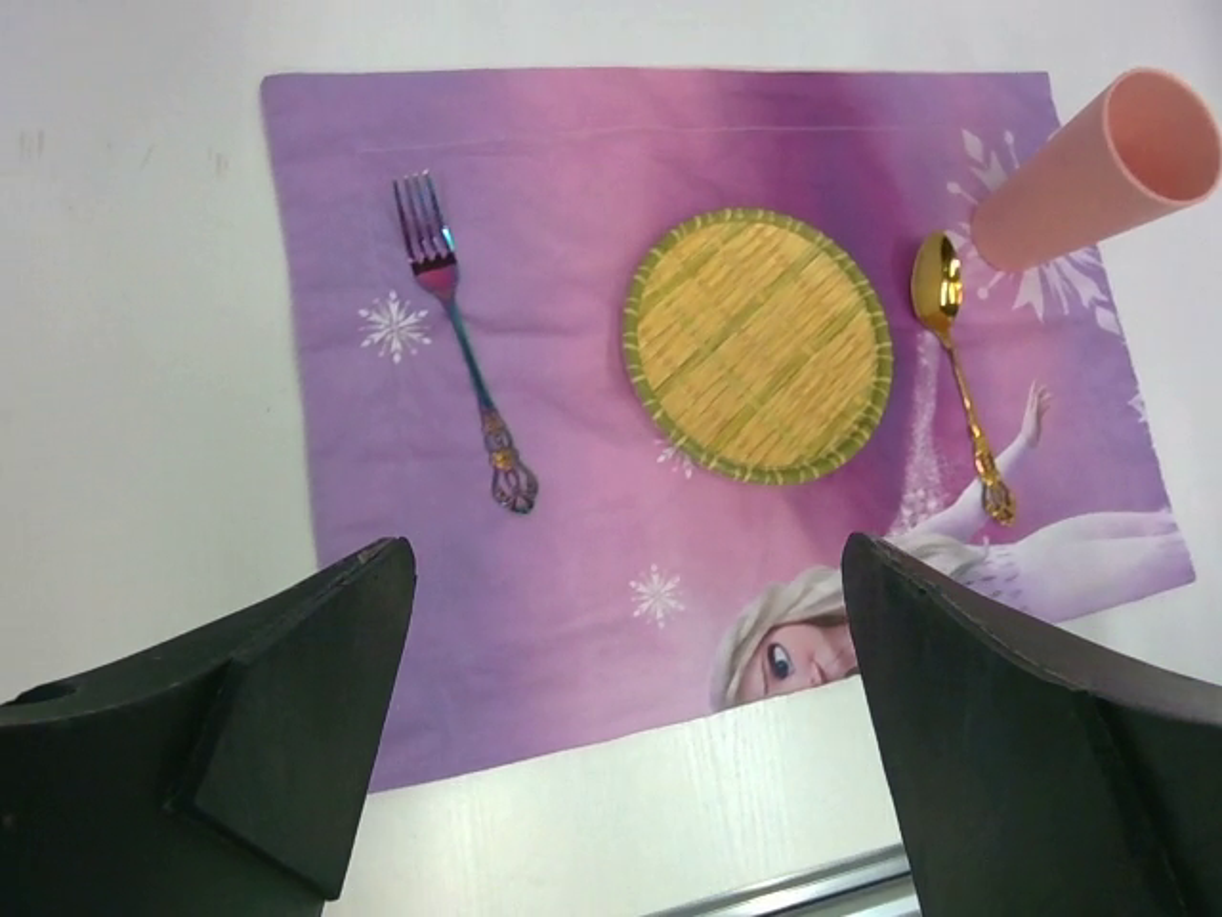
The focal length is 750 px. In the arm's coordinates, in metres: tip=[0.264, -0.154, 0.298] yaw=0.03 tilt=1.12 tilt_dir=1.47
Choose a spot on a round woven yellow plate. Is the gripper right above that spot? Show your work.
Round woven yellow plate: pixel (758, 342)
Where the gripper would land: (494, 604)
Error right in the image ≈ 0.159 m
Error up in the image ≈ 0.166 m
Image right, in the arm's axes = (cos(yaw), sin(yaw)) = (cos(0.03), sin(0.03)) = (1.000, 0.030)
Image up, in the arm's axes = (-sin(yaw), cos(yaw)) = (-0.030, 1.000)
Move = error right · image right + error up · image up = 0.159 · (1.000, 0.030) + 0.166 · (-0.030, 1.000) = (0.154, 0.171) m
Target = tip + move = (0.264, -0.154) + (0.154, 0.171) = (0.418, 0.017) m
Distance to move = √(0.154² + 0.171²) = 0.230 m
Lined up (within 0.02 m)? 0.230 ≥ 0.02, so no
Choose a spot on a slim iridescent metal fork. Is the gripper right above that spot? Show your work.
Slim iridescent metal fork: pixel (443, 281)
Where the gripper would land: (494, 604)
Error right in the image ≈ -0.038 m
Error up in the image ≈ 0.184 m
Image right, in the arm's axes = (cos(yaw), sin(yaw)) = (cos(0.03), sin(0.03)) = (1.000, 0.030)
Image up, in the arm's axes = (-sin(yaw), cos(yaw)) = (-0.030, 1.000)
Move = error right · image right + error up · image up = -0.038 · (1.000, 0.030) + 0.184 · (-0.030, 1.000) = (-0.044, 0.183) m
Target = tip + move = (0.264, -0.154) + (-0.044, 0.183) = (0.220, 0.029) m
Distance to move = √((-0.044)² + 0.183²) = 0.188 m
Lined up (within 0.02 m)? 0.188 ≥ 0.02, so no
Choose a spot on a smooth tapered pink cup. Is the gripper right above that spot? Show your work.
Smooth tapered pink cup: pixel (1089, 172)
Where the gripper would land: (494, 604)
Error right in the image ≈ 0.327 m
Error up in the image ≈ 0.250 m
Image right, in the arm's axes = (cos(yaw), sin(yaw)) = (cos(0.03), sin(0.03)) = (1.000, 0.030)
Image up, in the arm's axes = (-sin(yaw), cos(yaw)) = (-0.030, 1.000)
Move = error right · image right + error up · image up = 0.327 · (1.000, 0.030) + 0.250 · (-0.030, 1.000) = (0.320, 0.260) m
Target = tip + move = (0.264, -0.154) + (0.320, 0.260) = (0.584, 0.106) m
Distance to move = √(0.320² + 0.260²) = 0.412 m
Lined up (within 0.02 m)? 0.412 ≥ 0.02, so no
